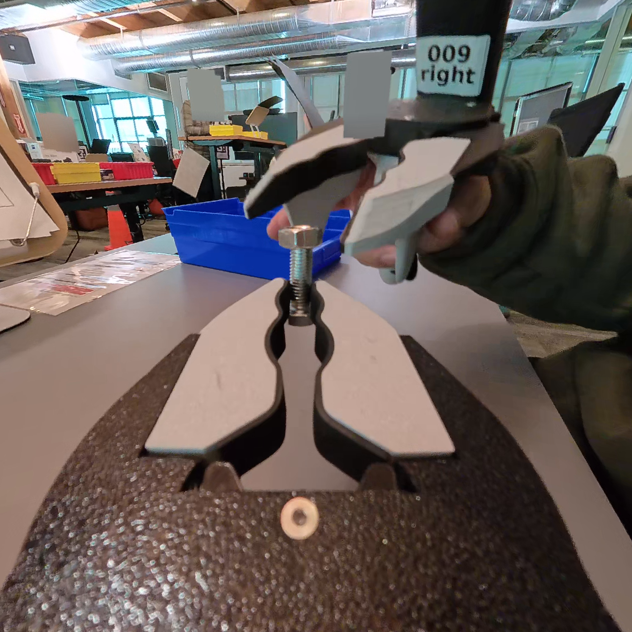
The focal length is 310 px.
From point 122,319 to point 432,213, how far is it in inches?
15.05

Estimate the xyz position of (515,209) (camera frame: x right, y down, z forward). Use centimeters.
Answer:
(13.8, -7.5, 21.7)

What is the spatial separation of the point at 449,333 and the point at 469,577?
33.7cm

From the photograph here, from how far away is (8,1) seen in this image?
3397mm

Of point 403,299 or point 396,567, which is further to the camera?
point 403,299

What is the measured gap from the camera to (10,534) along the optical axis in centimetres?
15.7

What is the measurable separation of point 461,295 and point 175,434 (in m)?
0.466

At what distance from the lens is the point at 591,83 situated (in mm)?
3721

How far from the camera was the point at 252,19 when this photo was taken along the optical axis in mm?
4828

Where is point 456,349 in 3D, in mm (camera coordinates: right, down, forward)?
(146, 34, 327)

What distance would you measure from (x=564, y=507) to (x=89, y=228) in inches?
211.07

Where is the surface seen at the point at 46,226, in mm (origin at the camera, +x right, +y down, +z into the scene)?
(-309, -103, 331)

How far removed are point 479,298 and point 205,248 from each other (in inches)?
17.76

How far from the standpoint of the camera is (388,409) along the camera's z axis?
7.3 cm

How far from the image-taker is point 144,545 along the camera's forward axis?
0.149 ft

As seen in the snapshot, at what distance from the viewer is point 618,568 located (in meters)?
0.157

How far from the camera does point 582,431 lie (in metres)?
0.250

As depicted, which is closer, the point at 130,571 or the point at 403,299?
the point at 130,571

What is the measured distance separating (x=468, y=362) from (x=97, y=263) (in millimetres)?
654

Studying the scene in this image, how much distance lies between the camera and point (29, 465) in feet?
0.632
